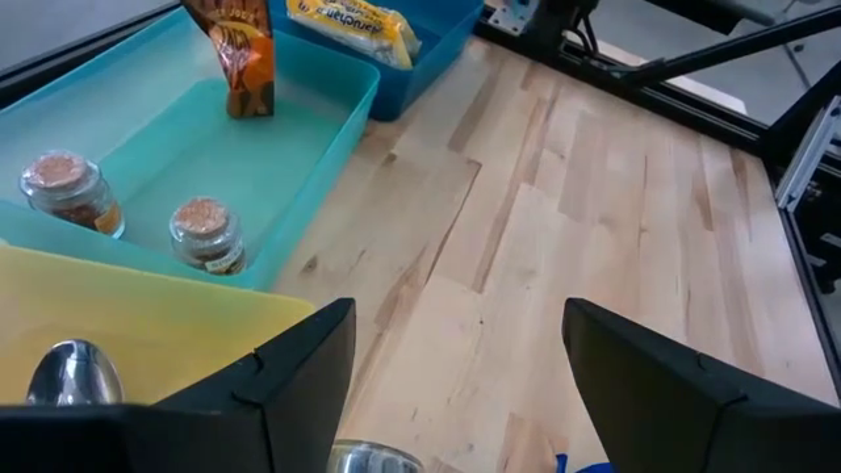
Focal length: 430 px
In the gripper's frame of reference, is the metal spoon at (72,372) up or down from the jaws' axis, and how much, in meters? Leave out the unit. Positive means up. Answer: -0.079
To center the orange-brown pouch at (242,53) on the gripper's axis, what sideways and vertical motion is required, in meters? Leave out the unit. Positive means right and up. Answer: (-0.165, 0.083)
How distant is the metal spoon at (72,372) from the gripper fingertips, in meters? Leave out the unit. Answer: 0.218
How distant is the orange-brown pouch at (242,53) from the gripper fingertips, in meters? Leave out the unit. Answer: 0.345
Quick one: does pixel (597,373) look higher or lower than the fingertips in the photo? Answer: lower
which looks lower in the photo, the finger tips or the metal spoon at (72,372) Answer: the metal spoon at (72,372)
